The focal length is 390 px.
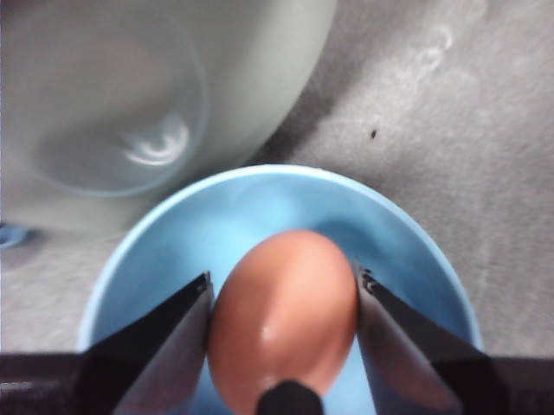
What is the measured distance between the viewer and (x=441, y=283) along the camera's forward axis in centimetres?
12.0

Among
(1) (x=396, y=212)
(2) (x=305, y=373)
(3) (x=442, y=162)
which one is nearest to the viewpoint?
(2) (x=305, y=373)

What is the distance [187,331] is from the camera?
0.101m

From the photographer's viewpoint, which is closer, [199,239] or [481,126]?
[199,239]

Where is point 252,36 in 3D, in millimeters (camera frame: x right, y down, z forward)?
(-14, -77, 178)

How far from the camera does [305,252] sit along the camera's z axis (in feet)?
0.374

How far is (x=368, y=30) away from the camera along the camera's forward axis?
0.196 metres

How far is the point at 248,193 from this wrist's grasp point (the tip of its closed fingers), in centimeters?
3.3

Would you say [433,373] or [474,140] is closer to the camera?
[433,373]

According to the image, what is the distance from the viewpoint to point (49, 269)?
0.187m

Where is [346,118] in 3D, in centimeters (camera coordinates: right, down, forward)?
(3.0, -4.2, 18.7)

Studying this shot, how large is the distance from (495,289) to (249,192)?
113mm

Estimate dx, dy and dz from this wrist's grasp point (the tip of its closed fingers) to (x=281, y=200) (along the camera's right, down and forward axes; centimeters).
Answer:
(-0.1, -2.8, 0.7)

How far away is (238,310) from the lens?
10.5 centimetres

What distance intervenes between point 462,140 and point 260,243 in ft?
0.375

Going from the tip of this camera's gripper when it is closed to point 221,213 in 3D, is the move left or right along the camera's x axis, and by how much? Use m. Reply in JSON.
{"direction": "left", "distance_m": 0.023}

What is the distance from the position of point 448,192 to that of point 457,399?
0.397ft

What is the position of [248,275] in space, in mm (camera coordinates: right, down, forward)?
(-10, 20, 112)

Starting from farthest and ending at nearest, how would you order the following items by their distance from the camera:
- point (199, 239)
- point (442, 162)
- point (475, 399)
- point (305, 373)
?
point (442, 162) → point (199, 239) → point (305, 373) → point (475, 399)

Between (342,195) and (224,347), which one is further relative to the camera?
(342,195)

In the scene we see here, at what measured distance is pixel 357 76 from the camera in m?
0.191

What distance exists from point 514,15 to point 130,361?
0.220 m

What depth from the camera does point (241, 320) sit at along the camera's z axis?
4.03 inches

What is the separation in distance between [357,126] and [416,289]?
8.4 centimetres

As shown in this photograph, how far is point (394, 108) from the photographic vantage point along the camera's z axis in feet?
0.610

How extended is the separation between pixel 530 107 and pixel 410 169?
0.062m

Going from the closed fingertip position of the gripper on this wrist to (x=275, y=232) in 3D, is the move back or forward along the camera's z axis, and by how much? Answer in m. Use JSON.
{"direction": "forward", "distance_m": 0.023}
